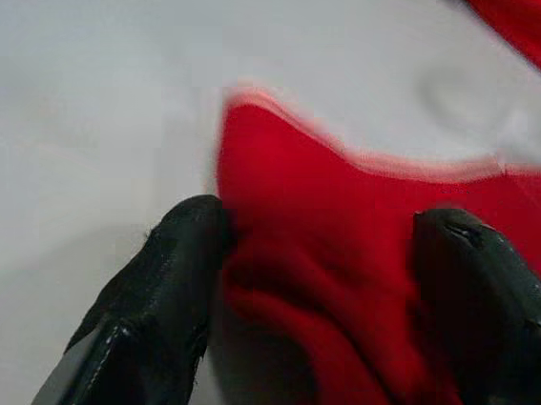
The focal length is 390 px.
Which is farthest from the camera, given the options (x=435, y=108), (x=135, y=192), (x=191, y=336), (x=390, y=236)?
(x=435, y=108)

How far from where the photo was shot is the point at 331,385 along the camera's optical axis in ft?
0.255

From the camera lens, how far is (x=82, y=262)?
0.382 feet

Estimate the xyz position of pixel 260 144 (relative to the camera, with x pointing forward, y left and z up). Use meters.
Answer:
(0.119, 0.003, 0.018)

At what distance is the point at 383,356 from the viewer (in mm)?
78

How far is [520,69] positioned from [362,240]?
26.0 centimetres

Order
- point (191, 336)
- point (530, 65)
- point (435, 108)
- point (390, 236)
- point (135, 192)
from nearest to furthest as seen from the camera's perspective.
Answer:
1. point (191, 336)
2. point (390, 236)
3. point (135, 192)
4. point (435, 108)
5. point (530, 65)

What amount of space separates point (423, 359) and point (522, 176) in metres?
0.112

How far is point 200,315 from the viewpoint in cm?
7.6

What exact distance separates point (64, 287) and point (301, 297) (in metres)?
0.069

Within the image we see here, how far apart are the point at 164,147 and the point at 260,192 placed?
68mm

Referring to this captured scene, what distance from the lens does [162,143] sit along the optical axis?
155mm

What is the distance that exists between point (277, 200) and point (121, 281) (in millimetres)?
44

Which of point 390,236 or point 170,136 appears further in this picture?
point 170,136

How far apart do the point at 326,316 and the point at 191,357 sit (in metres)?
0.030

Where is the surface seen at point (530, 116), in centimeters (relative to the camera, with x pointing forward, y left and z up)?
(22.9, -16.0, 5.3)

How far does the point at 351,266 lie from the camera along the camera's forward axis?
8.7 cm

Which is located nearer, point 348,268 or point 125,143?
point 348,268

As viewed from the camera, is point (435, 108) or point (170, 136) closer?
point (170, 136)

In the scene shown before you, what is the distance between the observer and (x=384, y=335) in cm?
7.9

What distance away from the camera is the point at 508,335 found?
6.1 cm

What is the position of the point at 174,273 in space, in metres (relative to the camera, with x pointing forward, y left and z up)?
(0.067, 0.017, -0.012)

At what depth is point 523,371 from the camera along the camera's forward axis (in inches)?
2.37
